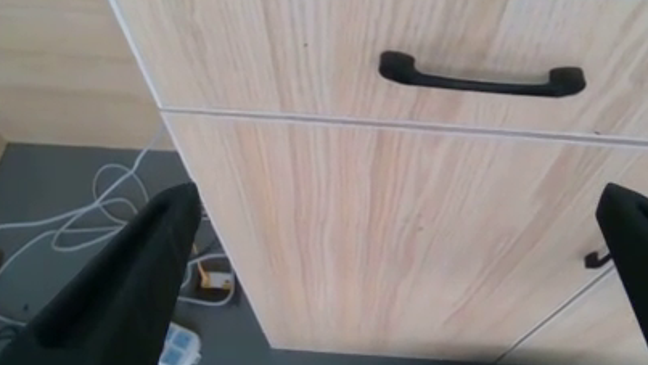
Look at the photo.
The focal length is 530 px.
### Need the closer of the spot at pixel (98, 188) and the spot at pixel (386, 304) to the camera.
spot at pixel (386, 304)

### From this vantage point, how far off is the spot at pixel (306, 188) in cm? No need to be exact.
47

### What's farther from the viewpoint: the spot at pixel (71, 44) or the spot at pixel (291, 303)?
spot at pixel (71, 44)

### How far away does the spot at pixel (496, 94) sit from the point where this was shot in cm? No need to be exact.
32

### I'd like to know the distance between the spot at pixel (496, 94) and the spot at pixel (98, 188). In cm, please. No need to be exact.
100

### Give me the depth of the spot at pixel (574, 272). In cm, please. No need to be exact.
58

